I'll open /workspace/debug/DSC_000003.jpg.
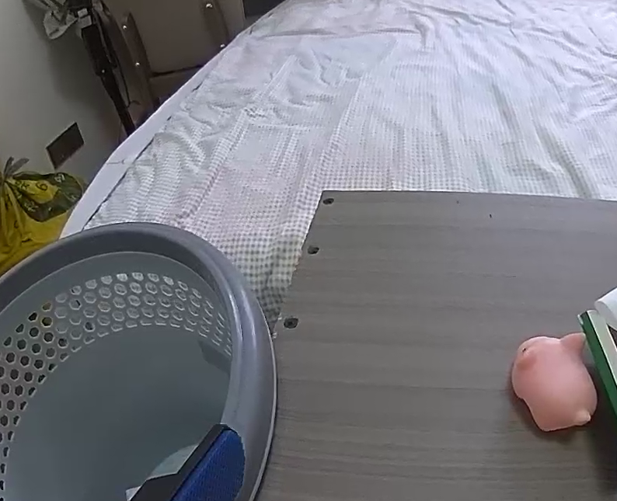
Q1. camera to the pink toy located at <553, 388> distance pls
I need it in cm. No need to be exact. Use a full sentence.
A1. Relative to the camera, the pink toy located at <553, 388> sits at a depth of 17 cm.

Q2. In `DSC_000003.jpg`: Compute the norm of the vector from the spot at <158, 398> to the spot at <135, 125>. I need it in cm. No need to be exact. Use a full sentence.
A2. The estimated distance from the spot at <135, 125> to the spot at <158, 398> is 134 cm.

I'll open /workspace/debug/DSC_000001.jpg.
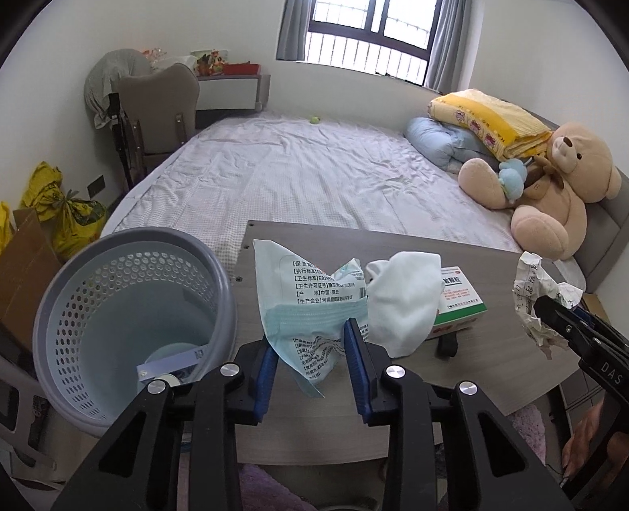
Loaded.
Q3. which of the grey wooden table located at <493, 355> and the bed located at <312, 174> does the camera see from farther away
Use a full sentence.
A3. Comparing how far the grey wooden table located at <493, 355> and the bed located at <312, 174> are from the camera, the farther is the bed.

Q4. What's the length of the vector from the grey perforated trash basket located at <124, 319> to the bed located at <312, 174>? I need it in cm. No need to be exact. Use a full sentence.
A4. The distance separating the grey perforated trash basket located at <124, 319> and the bed located at <312, 174> is roughly 63 cm.

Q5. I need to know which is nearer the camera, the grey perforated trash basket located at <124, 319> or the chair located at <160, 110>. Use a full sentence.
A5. From the camera's viewpoint, the closer of the grey perforated trash basket located at <124, 319> and the chair located at <160, 110> is the grey perforated trash basket.

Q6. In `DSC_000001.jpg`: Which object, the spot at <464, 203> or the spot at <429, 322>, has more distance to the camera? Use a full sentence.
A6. Of the spot at <464, 203> and the spot at <429, 322>, the camera is farther from the spot at <464, 203>.

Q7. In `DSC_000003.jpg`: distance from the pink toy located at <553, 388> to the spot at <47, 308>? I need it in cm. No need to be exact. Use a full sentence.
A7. The real-world distance between the pink toy located at <553, 388> and the spot at <47, 308> is approximately 35 cm.

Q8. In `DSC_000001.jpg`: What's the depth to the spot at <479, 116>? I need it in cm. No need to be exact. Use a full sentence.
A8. The spot at <479, 116> lies at roughly 90 cm from the camera.

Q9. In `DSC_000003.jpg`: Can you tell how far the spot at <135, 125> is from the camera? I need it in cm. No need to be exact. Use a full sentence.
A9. The depth of the spot at <135, 125> is 153 cm.

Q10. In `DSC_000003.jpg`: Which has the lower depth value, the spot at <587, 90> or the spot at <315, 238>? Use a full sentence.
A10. The spot at <587, 90> and the spot at <315, 238> differ in depth, and the closer of them is the spot at <315, 238>.

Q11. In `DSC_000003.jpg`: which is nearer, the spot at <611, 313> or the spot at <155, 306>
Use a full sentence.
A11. Of the spot at <611, 313> and the spot at <155, 306>, the camera is closer to the spot at <611, 313>.

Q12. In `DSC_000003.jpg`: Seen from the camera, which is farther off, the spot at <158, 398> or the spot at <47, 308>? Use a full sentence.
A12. Seen from the camera, of the spot at <158, 398> and the spot at <47, 308> the further one is the spot at <158, 398>.

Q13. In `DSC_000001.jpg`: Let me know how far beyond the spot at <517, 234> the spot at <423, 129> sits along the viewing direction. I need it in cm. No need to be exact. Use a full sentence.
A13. The difference in camera distance, the spot at <423, 129> minus the spot at <517, 234>, is 60 cm.

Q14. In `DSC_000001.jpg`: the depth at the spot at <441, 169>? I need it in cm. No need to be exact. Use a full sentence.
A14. In camera coordinates, the spot at <441, 169> has a depth of 110 cm.

